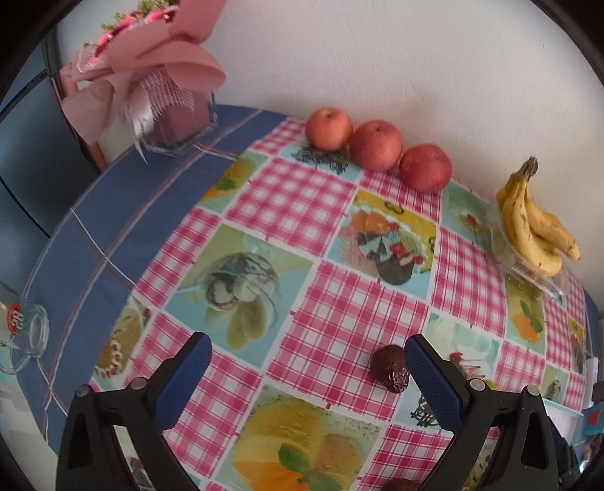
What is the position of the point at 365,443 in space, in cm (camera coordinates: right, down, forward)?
(5.1, 15.3, 15.2)

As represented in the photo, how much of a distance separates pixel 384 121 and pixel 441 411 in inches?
12.58

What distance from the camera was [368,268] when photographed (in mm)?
225

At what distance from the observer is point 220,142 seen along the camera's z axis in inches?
12.36

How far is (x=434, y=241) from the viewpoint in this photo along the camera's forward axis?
9.69 inches

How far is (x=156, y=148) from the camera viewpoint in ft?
0.990

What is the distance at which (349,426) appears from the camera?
0.523 feet

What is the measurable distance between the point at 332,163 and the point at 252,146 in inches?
4.69

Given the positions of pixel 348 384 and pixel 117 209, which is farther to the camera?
pixel 117 209

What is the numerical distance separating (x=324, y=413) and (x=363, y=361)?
0.057 meters

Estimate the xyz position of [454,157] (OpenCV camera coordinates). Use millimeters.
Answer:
(240, -175, 287)

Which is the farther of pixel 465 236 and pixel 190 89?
pixel 465 236

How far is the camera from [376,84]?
0.845 feet

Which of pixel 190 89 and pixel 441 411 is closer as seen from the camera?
pixel 441 411

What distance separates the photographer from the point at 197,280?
210 millimetres

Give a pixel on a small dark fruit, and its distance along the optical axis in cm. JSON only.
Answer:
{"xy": [390, 368], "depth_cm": 16.1}

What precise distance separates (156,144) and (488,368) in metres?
0.578

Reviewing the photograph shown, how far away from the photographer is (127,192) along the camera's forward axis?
10.32 inches
